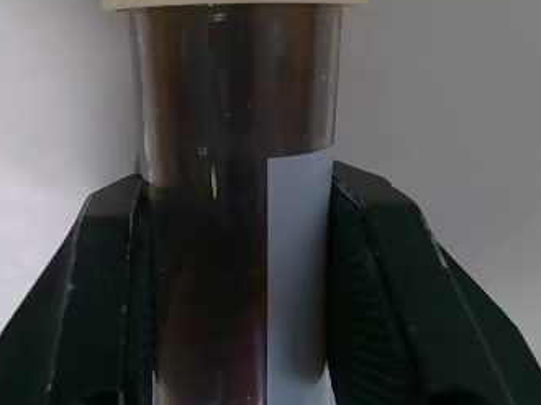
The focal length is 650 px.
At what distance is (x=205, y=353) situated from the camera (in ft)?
0.27

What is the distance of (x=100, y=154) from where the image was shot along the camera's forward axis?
0.10m

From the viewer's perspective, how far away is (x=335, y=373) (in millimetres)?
89

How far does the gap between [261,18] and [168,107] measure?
15 millimetres

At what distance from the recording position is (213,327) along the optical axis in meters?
0.08

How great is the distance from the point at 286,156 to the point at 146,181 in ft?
0.06

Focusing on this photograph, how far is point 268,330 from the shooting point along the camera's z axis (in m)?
0.08

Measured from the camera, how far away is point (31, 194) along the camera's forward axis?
10.2 centimetres

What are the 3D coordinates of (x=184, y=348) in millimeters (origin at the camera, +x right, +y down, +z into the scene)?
(-11, 18, 83)

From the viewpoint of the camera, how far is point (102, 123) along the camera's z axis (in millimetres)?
100

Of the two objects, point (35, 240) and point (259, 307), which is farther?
point (35, 240)

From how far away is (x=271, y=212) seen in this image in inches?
3.07

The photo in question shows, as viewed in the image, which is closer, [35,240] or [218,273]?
[218,273]

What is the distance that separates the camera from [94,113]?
99 millimetres

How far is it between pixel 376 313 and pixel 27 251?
0.199 feet

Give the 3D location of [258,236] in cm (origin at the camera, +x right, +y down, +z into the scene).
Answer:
(-0.2, 0.4, 7.8)

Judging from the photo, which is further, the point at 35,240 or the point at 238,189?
the point at 35,240

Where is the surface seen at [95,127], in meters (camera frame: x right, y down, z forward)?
(-0.028, -0.012, 0.100)

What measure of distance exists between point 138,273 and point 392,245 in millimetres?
28

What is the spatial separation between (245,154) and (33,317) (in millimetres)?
29
